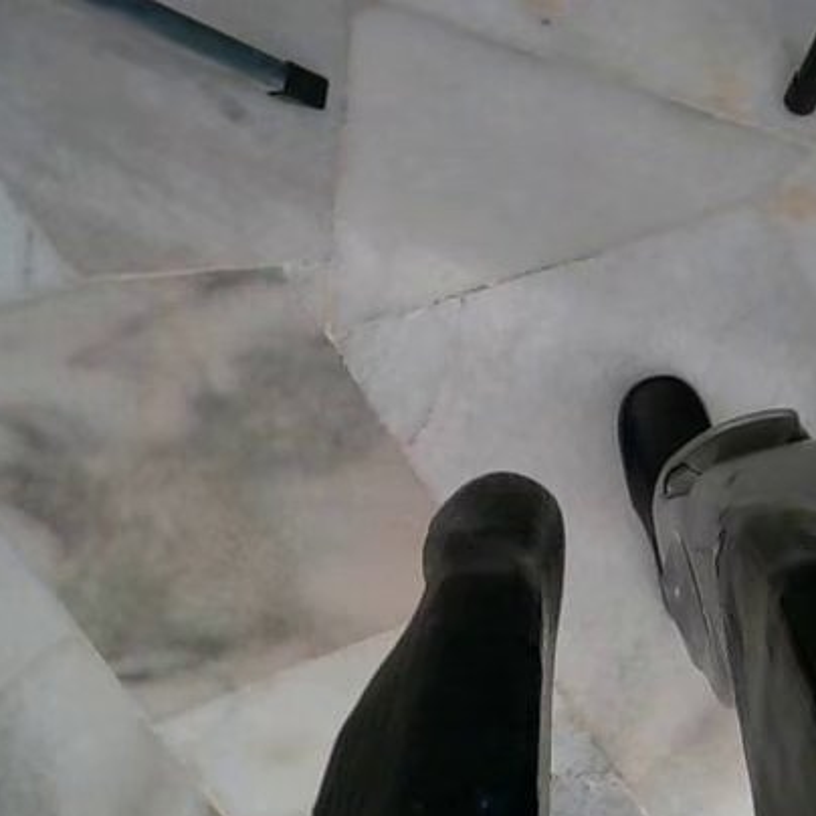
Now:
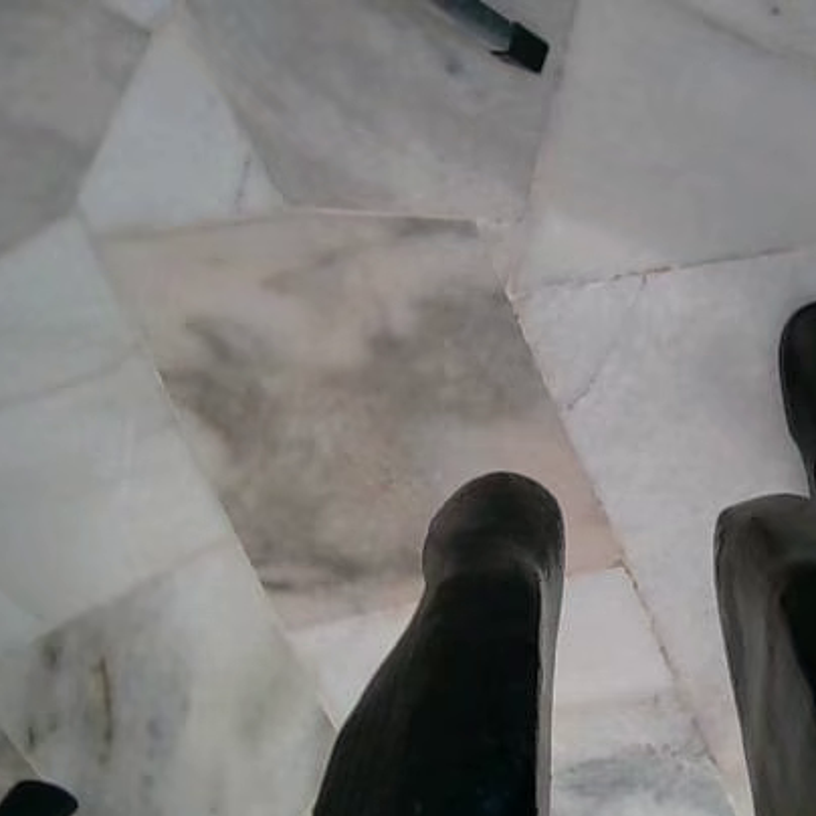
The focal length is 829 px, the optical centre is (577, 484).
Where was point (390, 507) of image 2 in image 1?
[243, 574]
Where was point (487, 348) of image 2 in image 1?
[316, 393]
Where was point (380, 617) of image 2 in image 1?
[252, 691]
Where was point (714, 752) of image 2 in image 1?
[618, 767]
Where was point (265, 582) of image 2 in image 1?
[122, 676]
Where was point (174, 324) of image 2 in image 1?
out of view
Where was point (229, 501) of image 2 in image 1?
[68, 597]
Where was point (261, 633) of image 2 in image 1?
[126, 730]
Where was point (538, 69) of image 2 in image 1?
[321, 105]
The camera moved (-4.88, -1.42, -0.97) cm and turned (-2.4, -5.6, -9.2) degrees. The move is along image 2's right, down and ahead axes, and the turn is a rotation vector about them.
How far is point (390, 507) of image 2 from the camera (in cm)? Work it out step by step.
Match in image 1: (243, 574)
Lens distortion: small
Corrected for the turn = (243, 574) rotated by (2.4, 5.6, 9.2) degrees = (327, 491)
Shift in x = 327 − 390 = -63 px
Pixels from centre = 327 − 577 = -250 px
Depth = (focal length × move right − pixels from centre × move ahead) / shift = (829 × (-4.88) − (-250) × (-0.97)) / (-63) = (-4045.52 − 242.5) / (-63) = -4288.02 / (-63) = 68.1 cm
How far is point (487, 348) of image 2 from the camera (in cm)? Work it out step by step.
Match in image 1: (316, 393)
Lens distortion: small
Corrected for the turn = (316, 393) rotated by (2.4, 5.6, 9.2) degrees = (421, 327)
Shift in x = 421 − 487 = -66 px
Pixels from centre = 421 − 577 = -156 px
Depth = (focal length × move right − pixels from centre × move ahead) / shift = (829 × (-4.88) − (-156) × (-0.97)) / (-66) = (-4045.52 − 151.32) / (-66) = -4196.84 / (-66) = 63.6 cm
